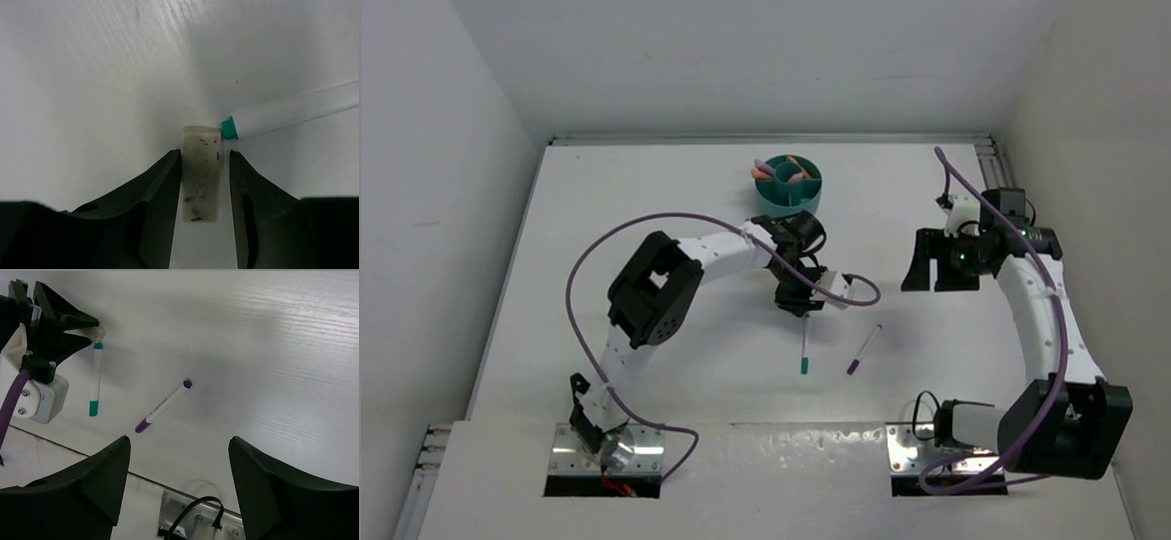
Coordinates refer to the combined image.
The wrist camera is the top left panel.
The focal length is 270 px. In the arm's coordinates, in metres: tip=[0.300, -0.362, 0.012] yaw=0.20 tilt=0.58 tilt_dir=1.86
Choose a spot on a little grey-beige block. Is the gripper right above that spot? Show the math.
Little grey-beige block: at (201, 175)
Going straight down, the gripper lands at: (203, 157)
Gap right in the image ≈ 0.000 m
Gap up in the image ≈ -0.006 m
Image right, in the arm's axes = (cos(yaw), sin(yaw)) = (cos(0.20), sin(0.20)) = (0.980, 0.199)
Image up, in the arm's axes = (-sin(yaw), cos(yaw)) = (-0.199, 0.980)
Move = gap right * image right + gap up * image up = 0.000 * (0.980, 0.199) + (-0.006) * (-0.199, 0.980) = (0.001, -0.006) m
Goal = tip + move = (0.300, -0.362) + (0.001, -0.006) = (0.301, -0.368) m
Distance to move = sqrt(0.001^2 + (-0.006)^2) = 0.006 m
Lined up (within 0.02 m)? 0.006 < 0.02, so yes
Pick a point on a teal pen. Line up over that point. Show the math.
Teal pen: at (318, 104)
Going straight down, the gripper lands at: (203, 157)
Gap right in the image ≈ 0.059 m
Gap up in the image ≈ 0.029 m
Image right, in the arm's axes = (cos(yaw), sin(yaw)) = (cos(0.20), sin(0.20)) = (0.980, 0.199)
Image up, in the arm's axes = (-sin(yaw), cos(yaw)) = (-0.199, 0.980)
Move = gap right * image right + gap up * image up = 0.059 * (0.980, 0.199) + 0.029 * (-0.199, 0.980) = (0.052, 0.040) m
Goal = tip + move = (0.300, -0.362) + (0.052, 0.040) = (0.352, -0.322) m
Distance to move = sqrt(0.052^2 + 0.040^2) = 0.066 m
Lined up before the move (within 0.02 m)? 0.066 >= 0.02, so no
